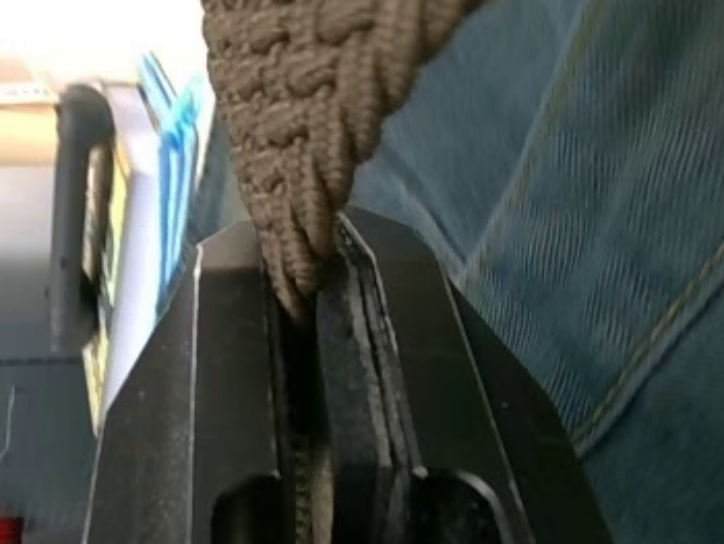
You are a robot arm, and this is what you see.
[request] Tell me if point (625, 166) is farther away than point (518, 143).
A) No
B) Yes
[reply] A
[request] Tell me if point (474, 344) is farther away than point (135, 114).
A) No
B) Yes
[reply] A
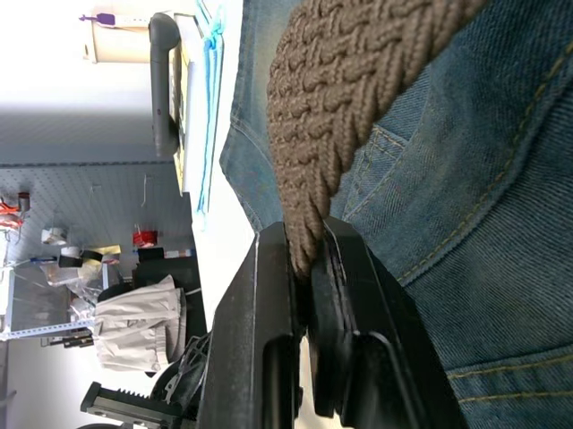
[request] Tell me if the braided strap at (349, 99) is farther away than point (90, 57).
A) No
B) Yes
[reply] A
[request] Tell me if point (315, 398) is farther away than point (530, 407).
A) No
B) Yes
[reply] A
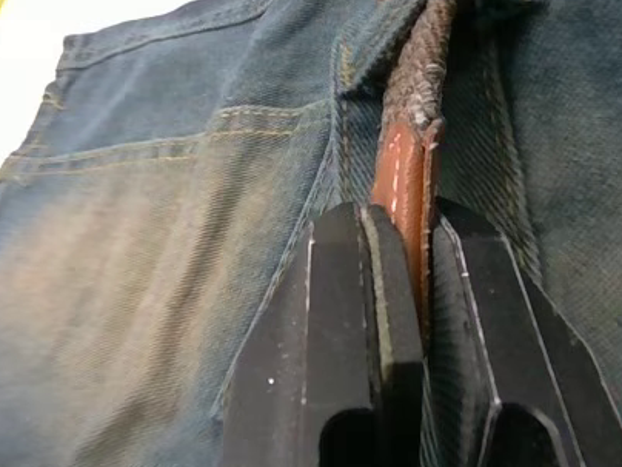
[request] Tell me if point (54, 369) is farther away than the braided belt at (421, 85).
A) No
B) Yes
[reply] B
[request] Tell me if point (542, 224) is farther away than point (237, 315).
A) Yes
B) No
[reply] B
